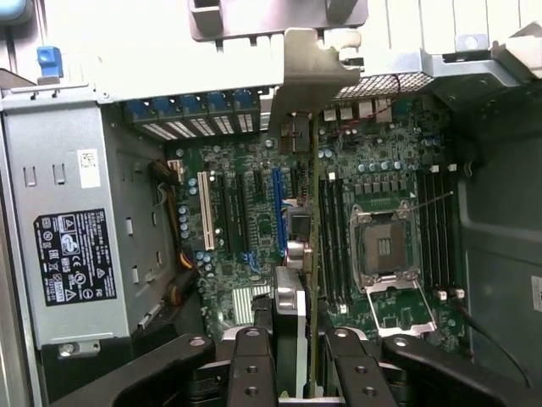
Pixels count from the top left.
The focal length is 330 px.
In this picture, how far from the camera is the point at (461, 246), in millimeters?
388
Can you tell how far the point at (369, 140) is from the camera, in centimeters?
38.0
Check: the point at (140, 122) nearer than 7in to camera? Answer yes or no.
no
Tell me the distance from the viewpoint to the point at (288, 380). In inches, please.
4.7
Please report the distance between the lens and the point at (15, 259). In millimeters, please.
228
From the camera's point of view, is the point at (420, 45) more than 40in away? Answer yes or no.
no
